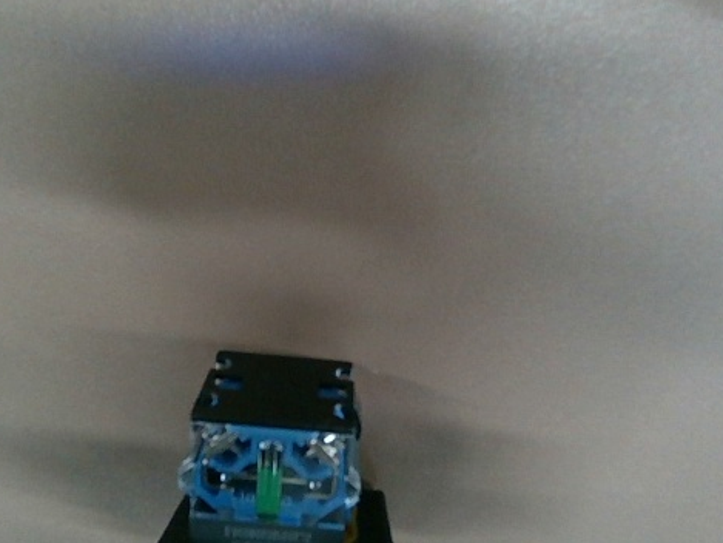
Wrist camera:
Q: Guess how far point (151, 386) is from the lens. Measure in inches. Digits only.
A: 5.5
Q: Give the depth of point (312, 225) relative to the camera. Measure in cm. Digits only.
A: 12.7
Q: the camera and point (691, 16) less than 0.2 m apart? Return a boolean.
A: True
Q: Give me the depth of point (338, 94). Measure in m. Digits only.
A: 0.118
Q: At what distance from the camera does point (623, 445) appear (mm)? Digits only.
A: 150
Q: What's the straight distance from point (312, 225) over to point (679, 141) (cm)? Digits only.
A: 7.5
